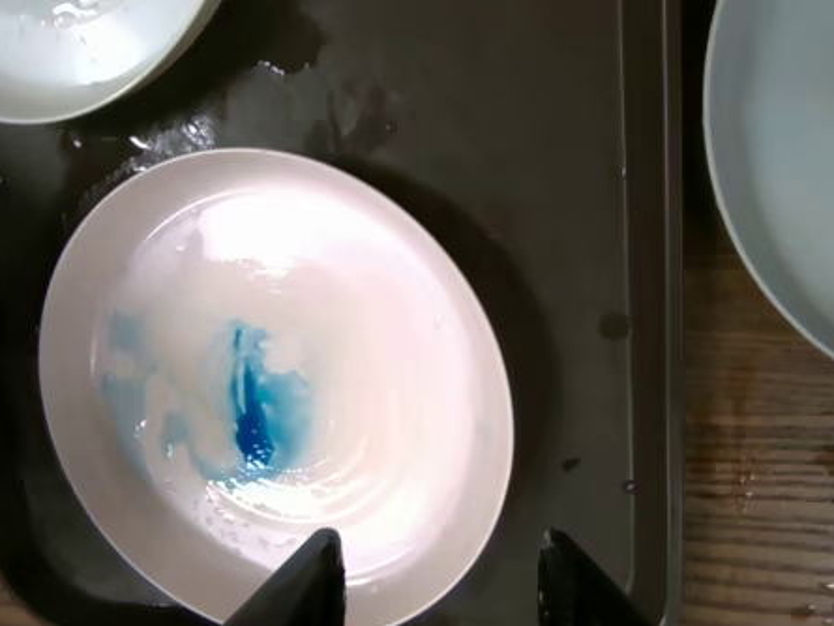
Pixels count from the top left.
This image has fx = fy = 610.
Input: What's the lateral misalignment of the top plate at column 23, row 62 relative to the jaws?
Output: left 0.155 meters
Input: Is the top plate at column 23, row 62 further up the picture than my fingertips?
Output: yes
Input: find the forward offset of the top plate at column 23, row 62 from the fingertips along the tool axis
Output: approximately 0.170 meters
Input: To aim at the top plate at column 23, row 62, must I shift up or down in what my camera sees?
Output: up
